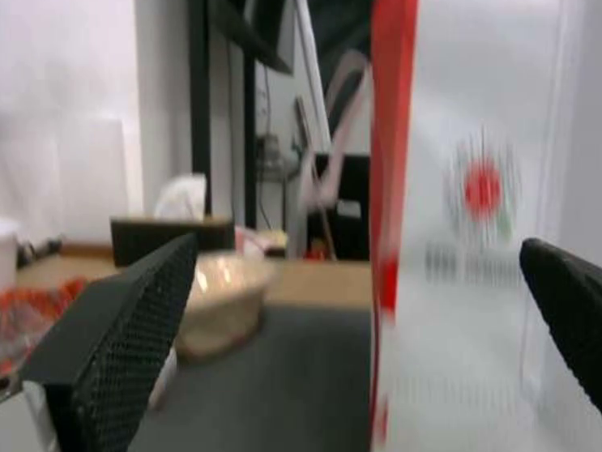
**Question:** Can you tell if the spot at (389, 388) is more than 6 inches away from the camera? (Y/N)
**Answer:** Y

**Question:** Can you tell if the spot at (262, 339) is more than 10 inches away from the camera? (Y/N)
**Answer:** Y

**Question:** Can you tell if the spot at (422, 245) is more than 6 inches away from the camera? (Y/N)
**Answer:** Y

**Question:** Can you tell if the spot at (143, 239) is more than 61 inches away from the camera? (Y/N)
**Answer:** N

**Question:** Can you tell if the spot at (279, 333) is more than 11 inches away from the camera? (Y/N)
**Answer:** Y

